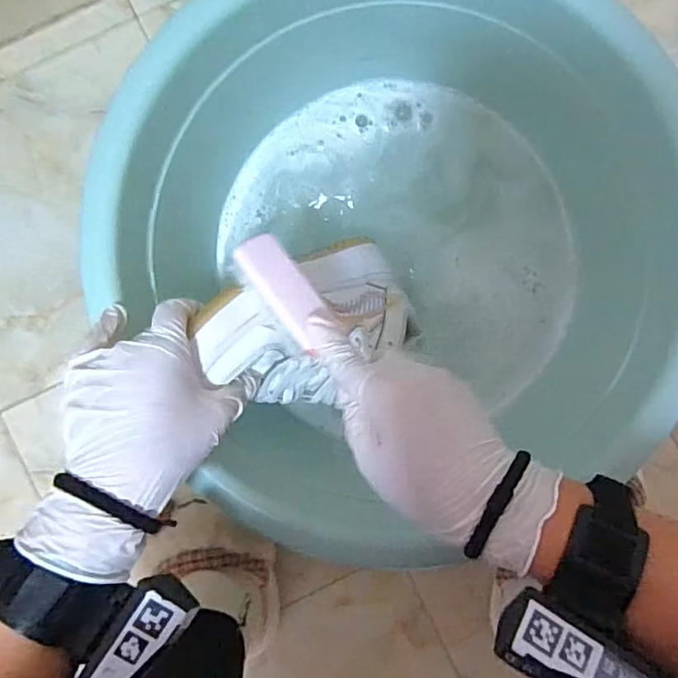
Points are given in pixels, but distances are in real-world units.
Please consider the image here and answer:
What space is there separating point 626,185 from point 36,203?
560 millimetres

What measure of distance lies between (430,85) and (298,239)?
0.192 m

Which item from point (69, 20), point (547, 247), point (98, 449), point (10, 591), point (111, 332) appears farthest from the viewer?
point (69, 20)

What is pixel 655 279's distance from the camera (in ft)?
1.369

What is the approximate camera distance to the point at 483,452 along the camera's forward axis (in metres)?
0.302

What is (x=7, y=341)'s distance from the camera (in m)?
0.595

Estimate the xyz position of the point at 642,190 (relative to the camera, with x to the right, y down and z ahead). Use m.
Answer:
(0.238, -0.116, 0.421)

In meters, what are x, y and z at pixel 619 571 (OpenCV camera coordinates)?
(0.137, 0.113, 0.270)

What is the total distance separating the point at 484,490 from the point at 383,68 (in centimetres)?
40.4

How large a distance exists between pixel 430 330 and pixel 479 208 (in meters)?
0.126

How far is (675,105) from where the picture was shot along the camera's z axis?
375mm

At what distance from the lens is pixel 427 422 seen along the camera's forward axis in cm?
30.1

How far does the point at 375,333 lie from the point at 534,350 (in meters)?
0.175

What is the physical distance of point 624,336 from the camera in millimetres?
440

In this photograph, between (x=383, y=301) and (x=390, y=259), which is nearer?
(x=383, y=301)

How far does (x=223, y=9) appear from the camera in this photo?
39.9 cm

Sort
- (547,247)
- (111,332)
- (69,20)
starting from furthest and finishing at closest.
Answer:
(69,20), (547,247), (111,332)

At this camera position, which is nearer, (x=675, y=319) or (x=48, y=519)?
(x=48, y=519)

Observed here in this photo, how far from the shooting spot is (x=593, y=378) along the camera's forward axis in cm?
45.3

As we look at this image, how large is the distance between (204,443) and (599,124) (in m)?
0.386

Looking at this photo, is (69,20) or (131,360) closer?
(131,360)

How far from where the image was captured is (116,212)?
0.404 metres

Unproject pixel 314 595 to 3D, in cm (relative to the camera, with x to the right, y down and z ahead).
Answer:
(-2.3, 25.7, 57.7)
